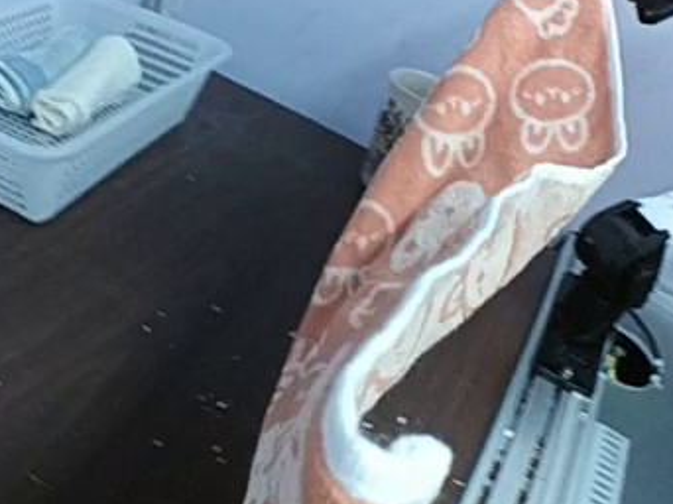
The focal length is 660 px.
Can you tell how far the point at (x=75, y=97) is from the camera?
About 64.2cm.

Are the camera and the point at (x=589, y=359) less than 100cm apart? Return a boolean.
True

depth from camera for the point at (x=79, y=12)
About 76.2cm.

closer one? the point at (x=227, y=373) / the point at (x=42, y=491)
The point at (x=42, y=491).

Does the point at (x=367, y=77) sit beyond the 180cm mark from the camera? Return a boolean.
False

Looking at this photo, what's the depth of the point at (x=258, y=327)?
About 55.6cm.

